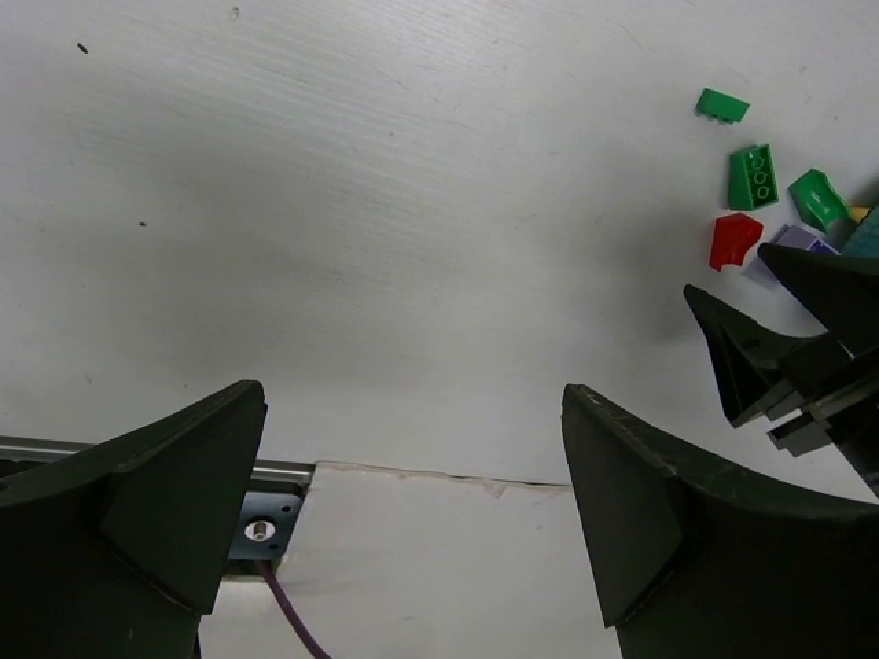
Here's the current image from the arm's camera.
Along the camera's viewing axis, the green brick at [751, 191] is 29.0 cm out.
